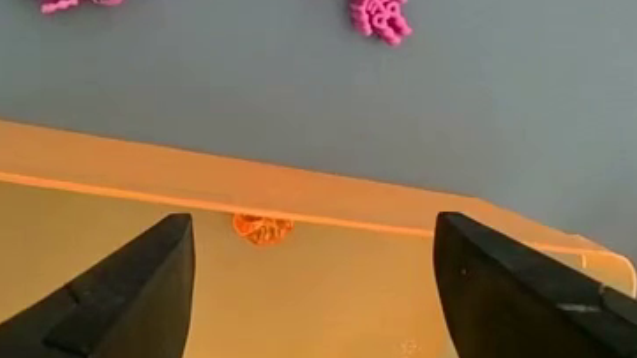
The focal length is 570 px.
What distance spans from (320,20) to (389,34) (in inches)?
0.99

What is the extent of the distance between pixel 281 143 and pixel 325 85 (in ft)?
0.089

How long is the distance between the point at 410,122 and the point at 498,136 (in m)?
0.044

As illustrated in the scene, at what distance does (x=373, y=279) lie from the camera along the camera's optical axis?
251 millimetres

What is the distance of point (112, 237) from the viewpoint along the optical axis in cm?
20.0

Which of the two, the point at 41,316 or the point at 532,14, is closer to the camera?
the point at 41,316

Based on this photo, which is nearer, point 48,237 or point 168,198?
point 168,198

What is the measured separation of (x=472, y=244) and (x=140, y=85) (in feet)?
0.431

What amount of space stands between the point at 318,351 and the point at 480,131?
116 mm

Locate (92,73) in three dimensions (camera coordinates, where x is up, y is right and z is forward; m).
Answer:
(0.035, -0.074, 0.180)

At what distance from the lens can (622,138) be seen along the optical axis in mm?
279

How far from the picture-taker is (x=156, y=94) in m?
0.190

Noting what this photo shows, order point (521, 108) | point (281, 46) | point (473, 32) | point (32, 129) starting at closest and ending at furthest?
point (32, 129)
point (281, 46)
point (473, 32)
point (521, 108)

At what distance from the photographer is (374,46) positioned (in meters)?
0.216

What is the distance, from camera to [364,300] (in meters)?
0.252

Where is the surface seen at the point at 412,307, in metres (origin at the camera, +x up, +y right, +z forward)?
(-0.057, 0.041, 0.264)

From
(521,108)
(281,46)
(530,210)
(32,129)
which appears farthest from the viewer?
(530,210)

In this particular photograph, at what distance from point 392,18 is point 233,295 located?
0.121 metres

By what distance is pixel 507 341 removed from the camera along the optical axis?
3.44 inches

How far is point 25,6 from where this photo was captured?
166 millimetres

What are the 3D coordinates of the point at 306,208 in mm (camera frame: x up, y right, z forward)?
(-8, -4, 158)

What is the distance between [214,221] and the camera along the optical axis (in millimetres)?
213

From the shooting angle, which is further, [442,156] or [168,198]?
[442,156]
